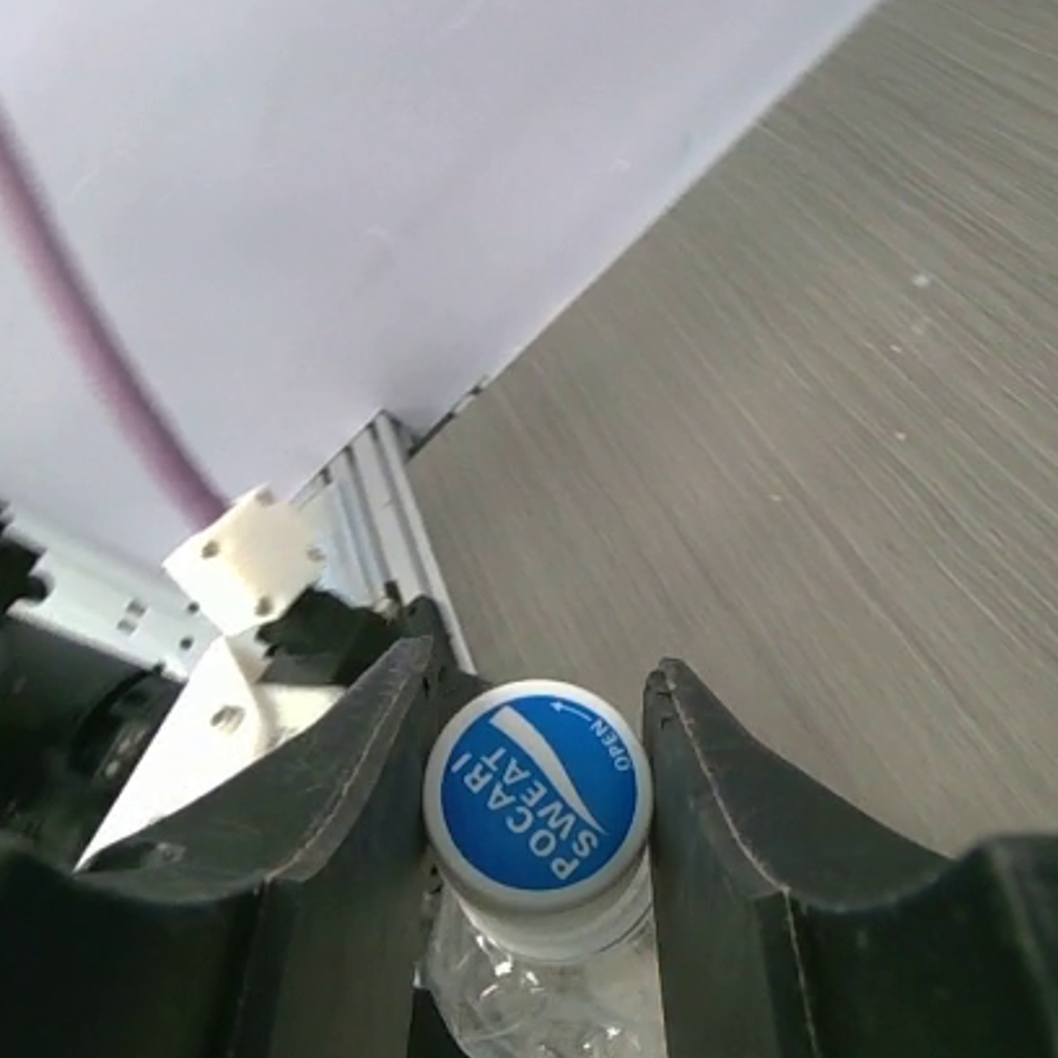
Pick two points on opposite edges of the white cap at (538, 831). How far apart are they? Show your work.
Physical size ≈ 3.4 cm
Endpoints: (538, 680), (538, 955)
Apparent size = 955 - 680 = 275 px
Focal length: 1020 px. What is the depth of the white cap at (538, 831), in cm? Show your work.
Distance = focal length × physical size / apparent size = 1020 × 3.4 / 275 = 12.6 cm
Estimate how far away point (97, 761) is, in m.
0.235
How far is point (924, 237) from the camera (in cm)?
56.0
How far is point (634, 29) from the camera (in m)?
0.700
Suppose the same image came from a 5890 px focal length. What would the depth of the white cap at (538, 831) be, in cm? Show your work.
Distance = focal length × physical size / apparent size = 5890 × 3.4 / 275 = 72.8 cm
